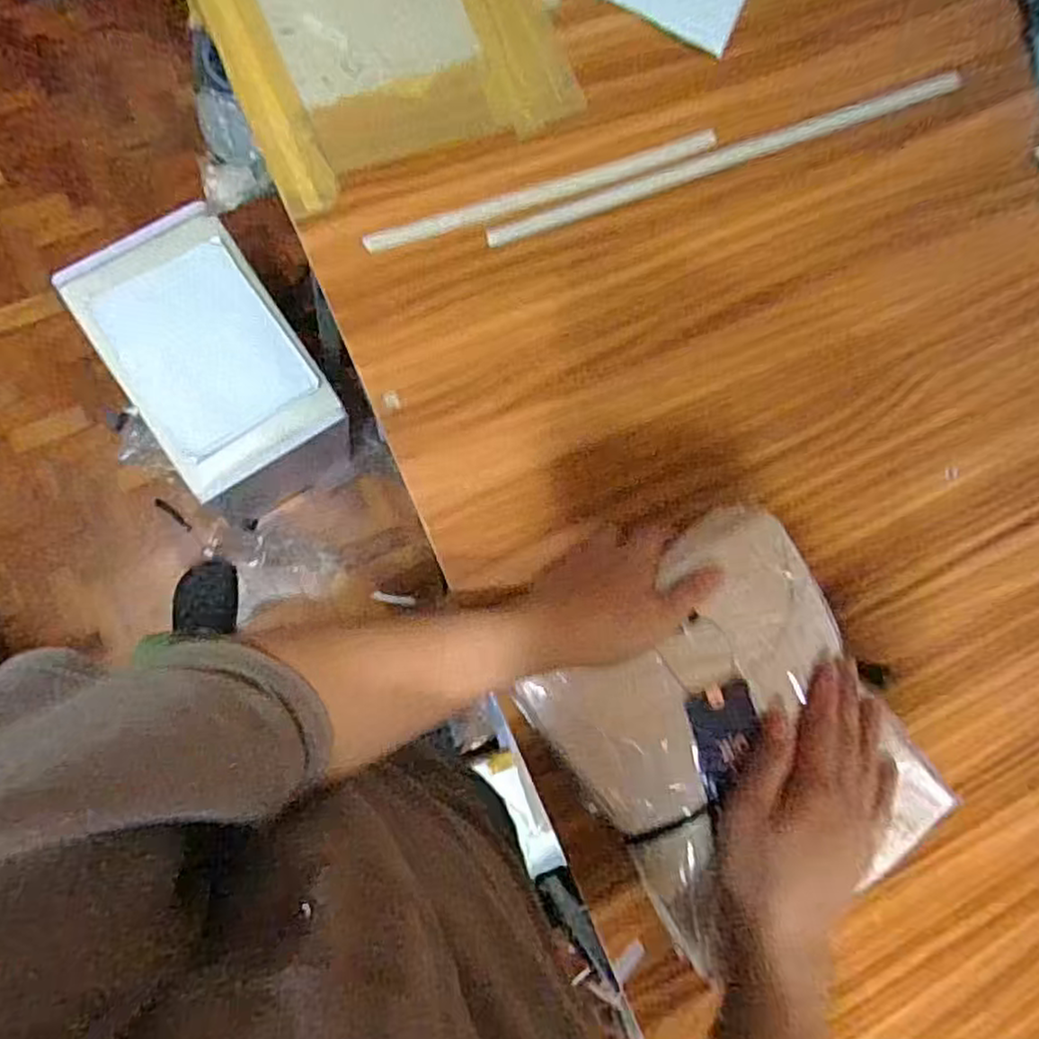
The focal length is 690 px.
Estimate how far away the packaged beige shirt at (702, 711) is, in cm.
47.2
